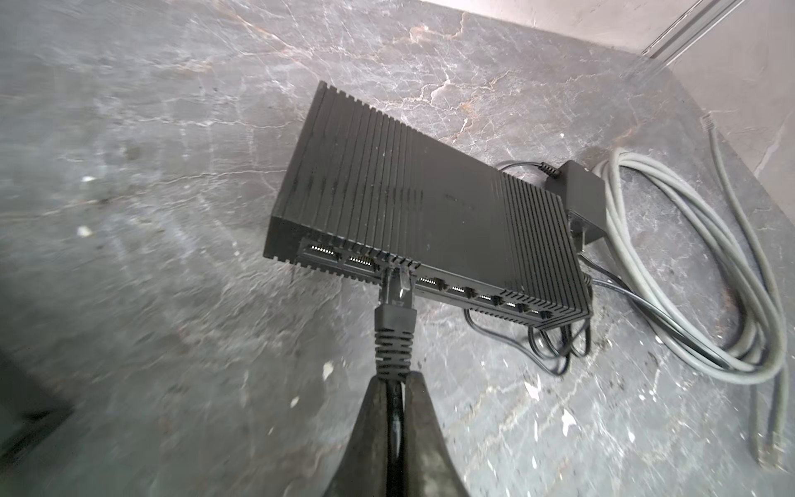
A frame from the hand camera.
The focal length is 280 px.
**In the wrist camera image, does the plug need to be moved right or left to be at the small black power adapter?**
right

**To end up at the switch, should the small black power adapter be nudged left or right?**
left

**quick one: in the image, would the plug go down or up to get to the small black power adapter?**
up

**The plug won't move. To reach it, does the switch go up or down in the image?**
down

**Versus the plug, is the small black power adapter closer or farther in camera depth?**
farther

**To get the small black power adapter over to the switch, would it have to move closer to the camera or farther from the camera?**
closer

